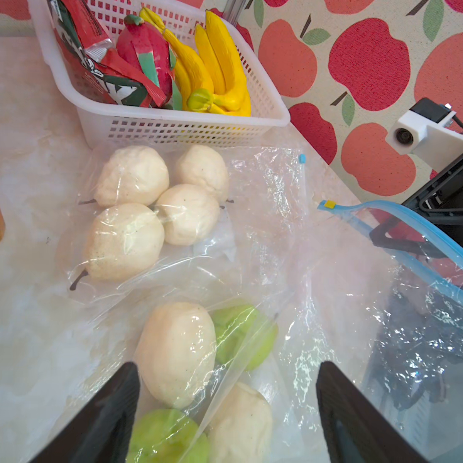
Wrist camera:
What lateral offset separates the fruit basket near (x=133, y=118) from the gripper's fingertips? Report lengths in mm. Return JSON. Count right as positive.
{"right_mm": -113}
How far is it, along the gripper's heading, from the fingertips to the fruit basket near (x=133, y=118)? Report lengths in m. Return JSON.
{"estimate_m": 0.263}
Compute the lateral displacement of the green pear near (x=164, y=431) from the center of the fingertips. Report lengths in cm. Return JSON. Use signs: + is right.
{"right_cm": -5.4}
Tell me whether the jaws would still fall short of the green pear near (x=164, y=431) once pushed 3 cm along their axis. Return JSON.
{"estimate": true}
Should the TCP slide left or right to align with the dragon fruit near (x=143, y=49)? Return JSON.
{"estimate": "left"}
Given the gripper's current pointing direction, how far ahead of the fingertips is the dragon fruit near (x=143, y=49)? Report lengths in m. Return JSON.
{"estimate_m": 0.380}
